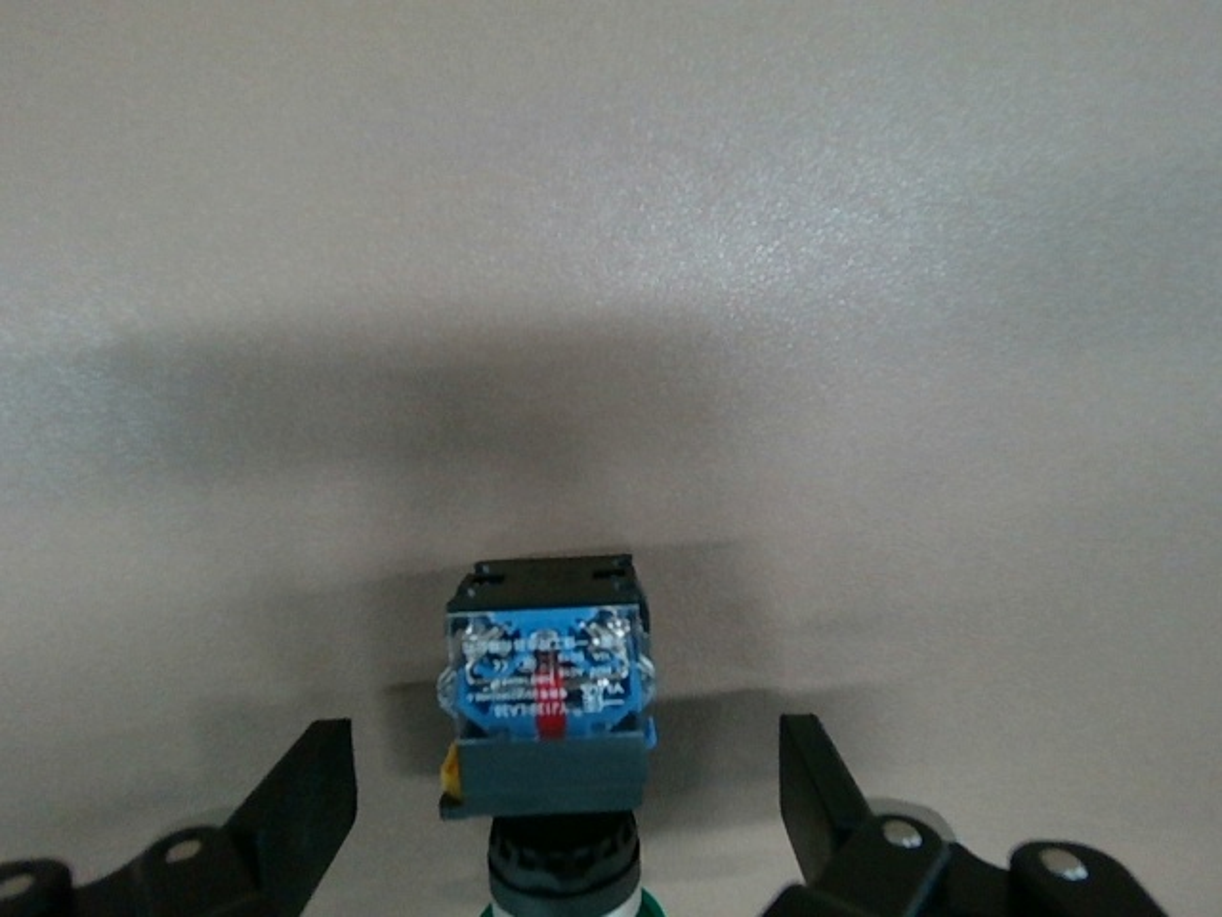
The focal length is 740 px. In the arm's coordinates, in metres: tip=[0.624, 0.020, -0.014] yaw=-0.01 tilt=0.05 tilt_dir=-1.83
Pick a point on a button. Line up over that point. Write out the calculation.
Button: pixel (548, 698)
Where the gripper would land: (567, 730)
Offset right in the picture ≈ 0.001 m
Offset up in the picture ≈ 0.026 m
Picture right, in the arm's axes = (cos(yaw), sin(yaw)) = (cos(-0.01), sin(-0.01)) = (1.000, -0.010)
Picture up, in the arm's axes = (-sin(yaw), cos(yaw)) = (0.010, 1.000)
Move = offset right × picture right + offset up × picture up = 0.001 × (1.000, -0.010) + 0.026 × (0.010, 1.000) = (0.001, 0.026) m
New position = tip + move = (0.624, 0.020) + (0.001, 0.026) = (0.625, 0.046) m
Length of the move = √(0.001² + 0.026²) = 0.026 m
Lined up already (within 0.02 m)? 0.026 ≥ 0.02, so no
